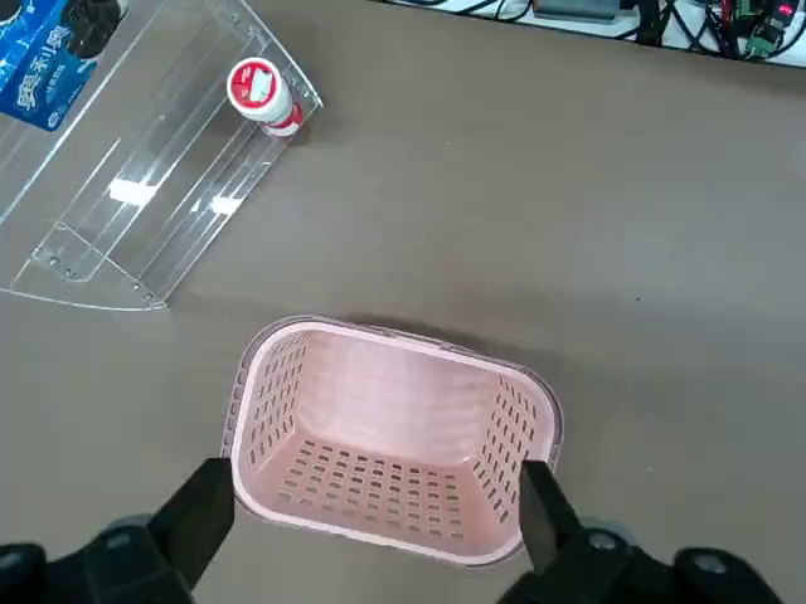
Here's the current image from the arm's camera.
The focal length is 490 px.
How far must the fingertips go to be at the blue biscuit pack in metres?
0.382
